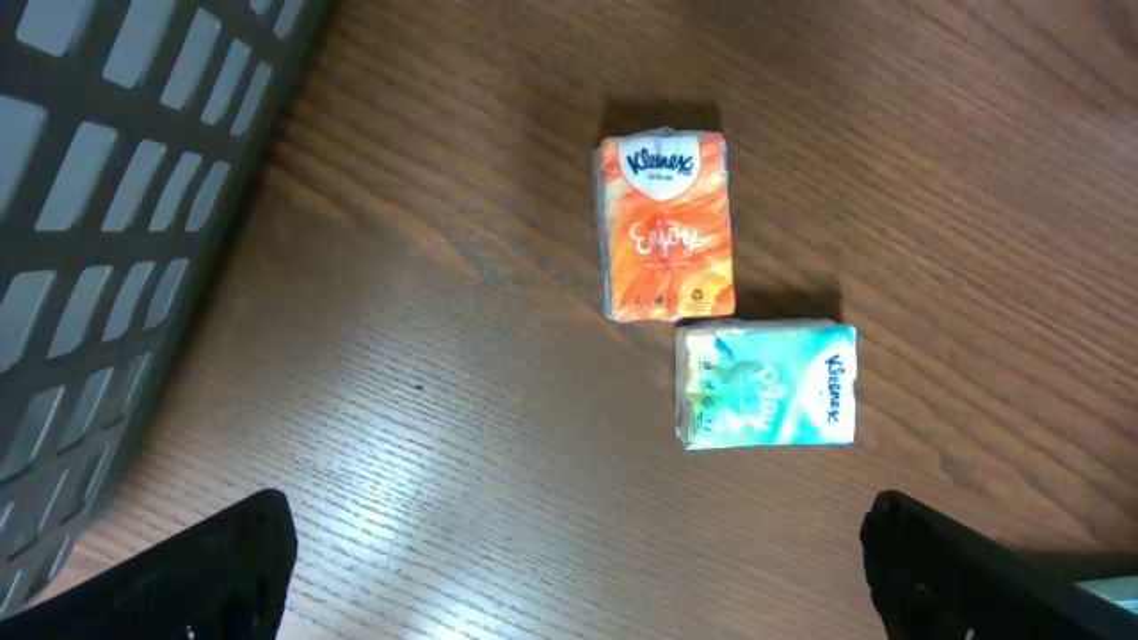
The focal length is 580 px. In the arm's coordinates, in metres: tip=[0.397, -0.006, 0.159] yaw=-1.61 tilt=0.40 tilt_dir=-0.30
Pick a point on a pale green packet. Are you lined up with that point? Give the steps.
Pale green packet: pixel (765, 372)
Where the gripper would land: (531, 371)
Gap right in the picture ≈ 0.095 m
Gap up in the picture ≈ 0.004 m
Picture right, in the arm's axes = (cos(yaw), sin(yaw)) = (cos(-1.61), sin(-1.61)) = (-0.039, -0.999)
Picture up, in the arm's axes = (-sin(yaw), cos(yaw)) = (0.999, -0.039)
Move = gap right × picture right + gap up × picture up = 0.095 × (-0.039, -0.999) + 0.004 × (0.999, -0.039) = (0.000, -0.095) m
New position = tip + move = (0.397, -0.006) + (0.000, -0.095) = (0.397, -0.101) m
Length of the move = √(0.000² + (-0.095)²) = 0.095 m
Lined up (within 0.02 m)? 0.095 ≥ 0.02, so no
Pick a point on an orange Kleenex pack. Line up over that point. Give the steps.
Orange Kleenex pack: pixel (658, 168)
Where the gripper would land: (531, 371)
Gap right in the picture ≈ 0.050 m
Gap up in the picture ≈ 0.086 m
Picture right, in the arm's axes = (cos(yaw), sin(yaw)) = (cos(-1.61), sin(-1.61)) = (-0.039, -0.999)
Picture up, in the arm's axes = (-sin(yaw), cos(yaw)) = (0.999, -0.039)
Move = gap right × picture right + gap up × picture up = 0.050 × (-0.039, -0.999) + 0.086 × (0.999, -0.039) = (0.084, -0.053) m
New position = tip + move = (0.397, -0.006) + (0.084, -0.053) = (0.481, -0.059) m
Length of the move = √(0.084² + (-0.053)²) = 0.099 m
Lined up to begin with (within 0.02 m)? 0.099 ≥ 0.02, so no
